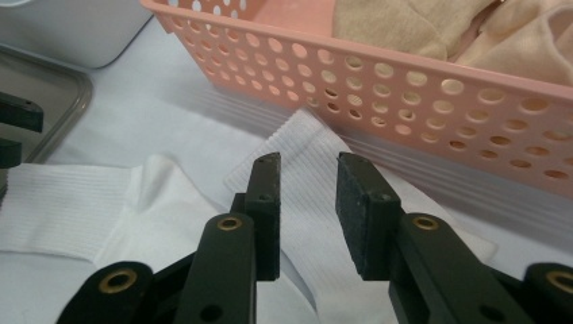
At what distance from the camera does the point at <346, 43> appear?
Roughly 0.133 metres.
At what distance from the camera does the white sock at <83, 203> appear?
Roughly 0.226 metres.
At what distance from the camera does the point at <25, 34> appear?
Roughly 0.273 metres.
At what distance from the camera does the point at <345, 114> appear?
Roughly 0.190 metres.
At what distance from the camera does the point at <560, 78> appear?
Roughly 0.113 metres.
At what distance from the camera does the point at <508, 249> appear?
Roughly 0.157 metres.
